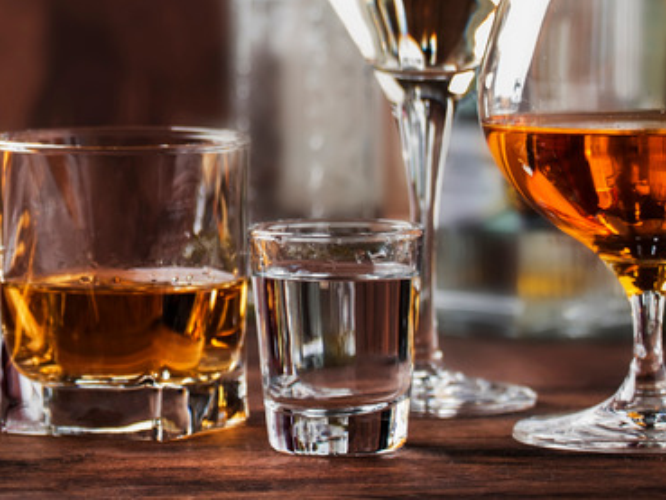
What is the longest measurement of the clear shot glass at (336, 333), in millimetres?
Probably 65 millimetres.
Give your best guess for how wide the clear shot glass at (336, 333) is. Measure in millimetres.
About 44 millimetres, judging by the image.
What's the z-distance of the clear shot glass at (336, 333) from the camera, in millimetres?
The depth is 845 millimetres.
What is the depth value of the wine glass at (645, 125), in millimetres?
Depth: 852 millimetres.
